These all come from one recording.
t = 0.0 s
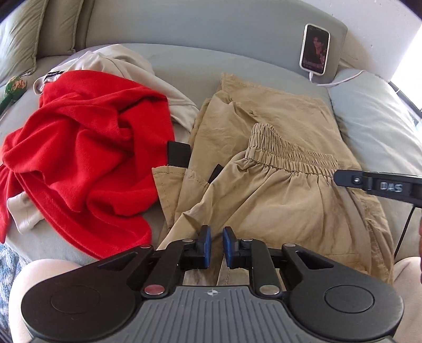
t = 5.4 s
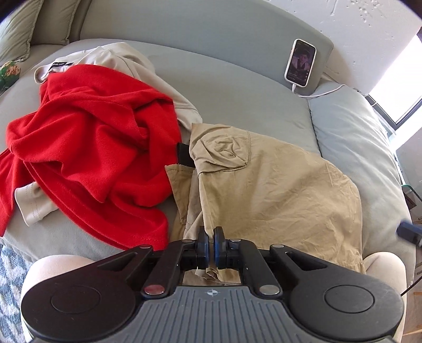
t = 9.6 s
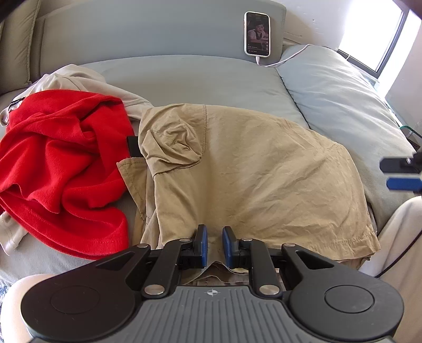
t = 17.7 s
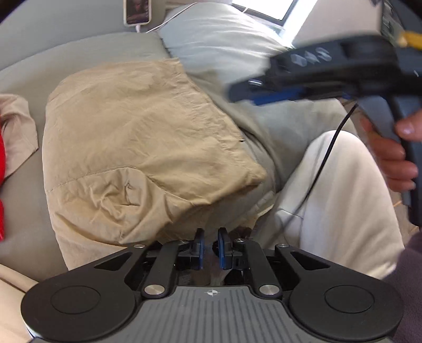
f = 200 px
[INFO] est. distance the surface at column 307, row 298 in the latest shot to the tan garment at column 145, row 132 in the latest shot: 16.7 cm
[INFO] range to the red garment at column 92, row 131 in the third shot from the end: 16.9 cm
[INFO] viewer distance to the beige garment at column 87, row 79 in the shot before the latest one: 21.7 cm
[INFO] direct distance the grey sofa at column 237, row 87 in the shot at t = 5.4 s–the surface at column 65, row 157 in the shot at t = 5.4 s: 41.9 cm
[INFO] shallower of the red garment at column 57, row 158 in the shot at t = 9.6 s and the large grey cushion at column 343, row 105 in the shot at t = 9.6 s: The red garment
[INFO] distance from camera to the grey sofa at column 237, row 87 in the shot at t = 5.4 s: 44.1 cm
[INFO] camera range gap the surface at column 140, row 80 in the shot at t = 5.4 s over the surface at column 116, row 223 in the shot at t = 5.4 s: 7.5 cm
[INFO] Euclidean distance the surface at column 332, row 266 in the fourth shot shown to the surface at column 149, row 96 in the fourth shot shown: 22.4 cm
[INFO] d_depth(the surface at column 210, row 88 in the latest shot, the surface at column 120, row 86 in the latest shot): 13.2 cm
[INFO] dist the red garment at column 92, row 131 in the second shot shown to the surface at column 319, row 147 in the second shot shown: 49.5 cm
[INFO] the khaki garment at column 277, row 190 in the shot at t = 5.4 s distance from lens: 17.2 cm
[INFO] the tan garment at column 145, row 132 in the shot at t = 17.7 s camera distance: 16.3 cm
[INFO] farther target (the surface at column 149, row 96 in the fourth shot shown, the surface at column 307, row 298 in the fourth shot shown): The surface at column 149, row 96 in the fourth shot shown
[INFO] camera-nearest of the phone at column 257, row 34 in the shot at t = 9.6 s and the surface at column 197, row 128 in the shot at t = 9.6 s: The surface at column 197, row 128 in the shot at t = 9.6 s
